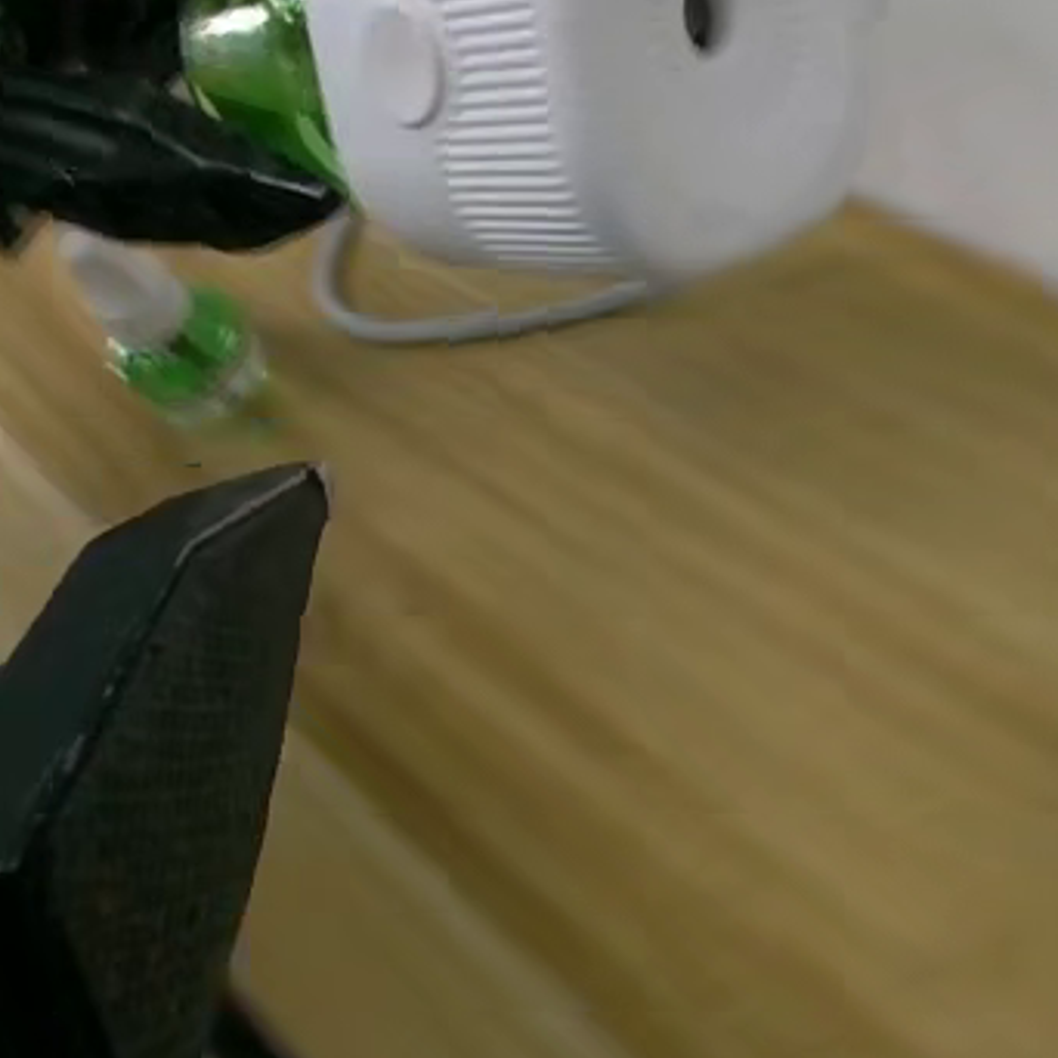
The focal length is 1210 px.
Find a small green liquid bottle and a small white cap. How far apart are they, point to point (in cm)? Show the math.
Small green liquid bottle: at (184, 344), depth ≈ 39.3 cm
Small white cap: at (128, 289), depth ≈ 37.1 cm
Gap in the image plane ≈ 1.9 cm
Depth gap = 39.3 - 37.1 = 2.2 cm
Straight-line distance = √(gap in the image plane² + depth gap²) = √(1.9² + 2.2²) = 2.9 cm
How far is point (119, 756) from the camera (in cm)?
6.4
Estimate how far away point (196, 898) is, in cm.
7.2
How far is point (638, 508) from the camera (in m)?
0.353
